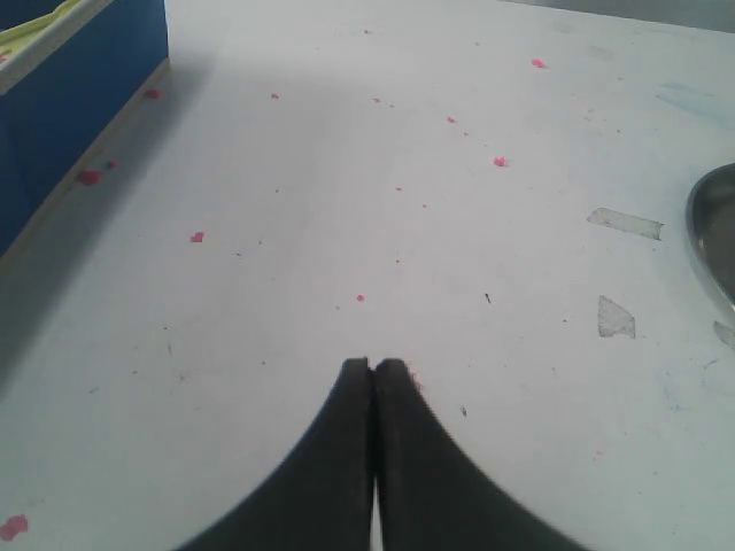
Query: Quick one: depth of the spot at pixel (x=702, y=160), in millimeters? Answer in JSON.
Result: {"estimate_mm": 458}
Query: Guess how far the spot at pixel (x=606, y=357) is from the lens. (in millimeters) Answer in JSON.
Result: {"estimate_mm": 297}
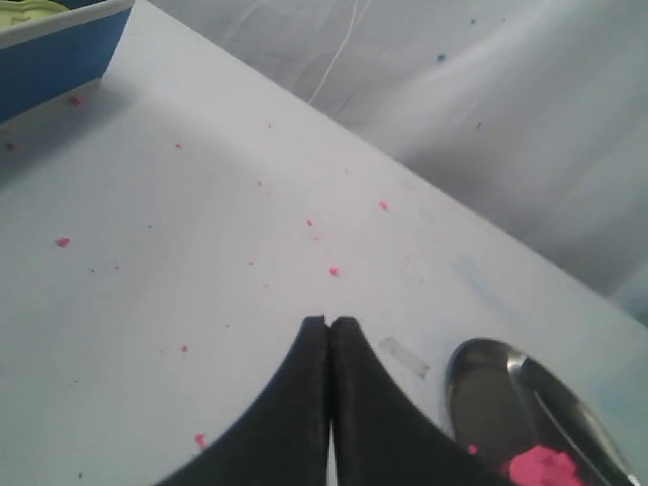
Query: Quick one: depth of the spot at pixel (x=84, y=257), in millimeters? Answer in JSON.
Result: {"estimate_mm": 303}
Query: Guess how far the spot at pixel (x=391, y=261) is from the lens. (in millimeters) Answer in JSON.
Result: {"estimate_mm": 522}
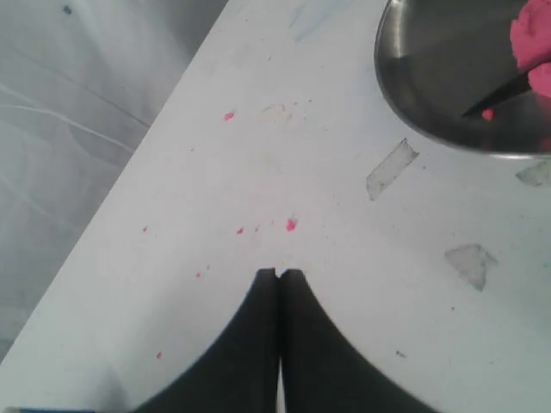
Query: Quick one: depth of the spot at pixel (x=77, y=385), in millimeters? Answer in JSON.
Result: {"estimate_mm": 451}
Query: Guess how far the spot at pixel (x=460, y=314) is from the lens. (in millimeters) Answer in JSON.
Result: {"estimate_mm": 252}
